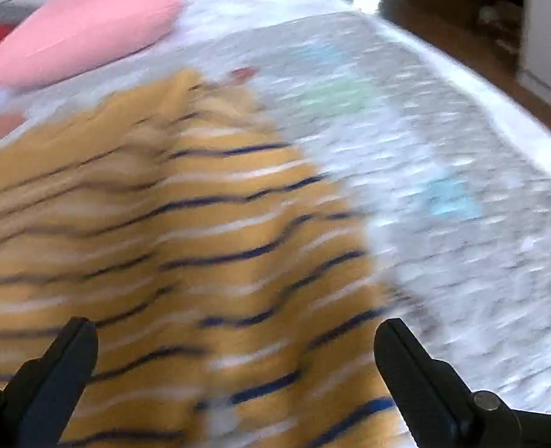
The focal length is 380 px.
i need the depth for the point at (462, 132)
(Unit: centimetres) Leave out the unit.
25.0
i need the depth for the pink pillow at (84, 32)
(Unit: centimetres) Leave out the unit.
47.6
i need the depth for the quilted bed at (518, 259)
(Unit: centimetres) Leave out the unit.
17.0
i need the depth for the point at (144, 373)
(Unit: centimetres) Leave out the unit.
15.9
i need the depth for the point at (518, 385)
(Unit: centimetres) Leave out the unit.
12.6
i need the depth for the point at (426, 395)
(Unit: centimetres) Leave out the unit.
7.8
